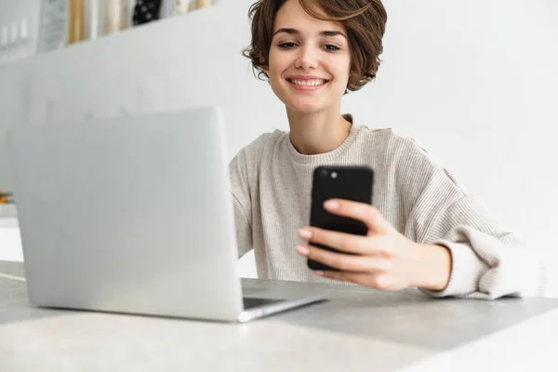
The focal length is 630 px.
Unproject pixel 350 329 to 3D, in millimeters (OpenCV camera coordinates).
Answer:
(75, 151, 666)

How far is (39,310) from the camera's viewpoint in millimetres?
857

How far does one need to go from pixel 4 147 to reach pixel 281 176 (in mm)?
2861

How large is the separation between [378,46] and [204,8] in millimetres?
1268

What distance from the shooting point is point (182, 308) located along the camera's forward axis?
731 millimetres

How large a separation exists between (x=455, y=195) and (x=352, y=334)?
0.57m

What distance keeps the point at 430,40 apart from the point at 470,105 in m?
0.24

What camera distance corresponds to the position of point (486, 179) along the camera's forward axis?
175 cm

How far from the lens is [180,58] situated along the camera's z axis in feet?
8.73

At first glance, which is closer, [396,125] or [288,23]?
[288,23]

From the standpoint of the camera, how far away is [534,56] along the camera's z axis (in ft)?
5.40

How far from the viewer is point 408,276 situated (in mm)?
809

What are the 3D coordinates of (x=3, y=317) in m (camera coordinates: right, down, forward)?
(-0.35, 0.17, 0.81)

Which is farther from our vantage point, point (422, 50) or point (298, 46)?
point (422, 50)

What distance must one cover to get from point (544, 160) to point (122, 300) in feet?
4.06

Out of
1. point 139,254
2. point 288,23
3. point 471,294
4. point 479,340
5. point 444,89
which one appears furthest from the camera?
point 444,89

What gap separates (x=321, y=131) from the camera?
4.58ft

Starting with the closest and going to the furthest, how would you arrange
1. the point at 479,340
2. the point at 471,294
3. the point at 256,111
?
1. the point at 479,340
2. the point at 471,294
3. the point at 256,111

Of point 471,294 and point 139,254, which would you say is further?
point 471,294

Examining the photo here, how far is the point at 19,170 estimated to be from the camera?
2.73 ft

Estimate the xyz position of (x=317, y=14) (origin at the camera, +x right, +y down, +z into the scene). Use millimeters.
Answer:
(80, -356, 1313)

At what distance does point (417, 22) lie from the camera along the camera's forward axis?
1894 millimetres

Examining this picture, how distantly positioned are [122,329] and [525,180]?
128 centimetres
